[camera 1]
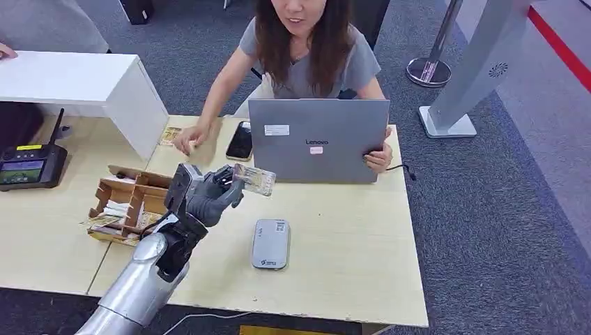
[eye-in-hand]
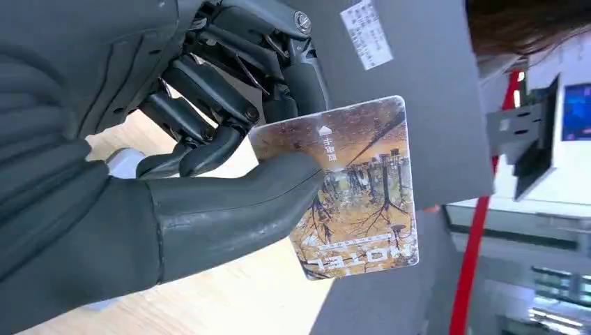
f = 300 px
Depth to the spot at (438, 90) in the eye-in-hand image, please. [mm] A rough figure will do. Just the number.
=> 291
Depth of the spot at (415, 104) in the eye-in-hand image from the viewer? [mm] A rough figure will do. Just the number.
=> 306
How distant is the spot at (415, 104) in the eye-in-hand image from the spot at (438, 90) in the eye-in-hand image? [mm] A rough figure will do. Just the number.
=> 25
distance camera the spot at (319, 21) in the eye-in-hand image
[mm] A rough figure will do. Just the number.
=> 274
